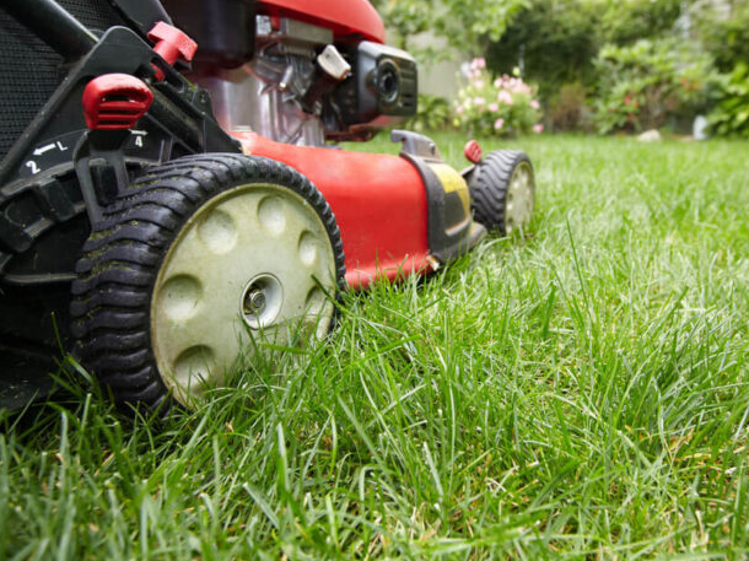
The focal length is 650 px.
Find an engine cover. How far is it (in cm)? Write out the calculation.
Pixel: (378, 87)
Edge pixels: (353, 125), (399, 49)
Size in the image = √((399 − 353)² + (125 − 49)²) = 89 px
Real size ≈ 10.8 cm
Depth = focal length × real size / size in the image = 650 × 10.8 / 89 = 78.9 cm
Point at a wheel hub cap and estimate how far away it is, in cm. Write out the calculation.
Pixel: (240, 284)
Edge pixels: (161, 377), (306, 203)
Size in the image = √((306 − 161)² + (377 − 203)²) = 226 px
Real size ≈ 16.0 cm
Depth = focal length × real size / size in the image = 650 × 16.0 / 226 = 46.0 cm
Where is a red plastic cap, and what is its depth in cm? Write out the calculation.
Pixel: (116, 101)
Edge pixels: (84, 108), (150, 93)
Size in the image = √((150 − 84)² + (108 − 93)²) = 68 px
Real size ≈ 4.3 cm
Depth = focal length × real size / size in the image = 650 × 4.3 / 68 = 41.1 cm
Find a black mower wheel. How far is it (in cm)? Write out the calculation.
Pixel: (201, 274)
Edge pixels: (79, 360), (322, 195)
Size in the image = √((322 − 79)² + (360 − 195)²) = 294 px
Real size ≈ 19.5 cm
Depth = focal length × real size / size in the image = 650 × 19.5 / 294 = 43.1 cm
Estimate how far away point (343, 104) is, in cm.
80.3
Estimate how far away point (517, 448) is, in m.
0.421
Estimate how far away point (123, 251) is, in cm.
38.9
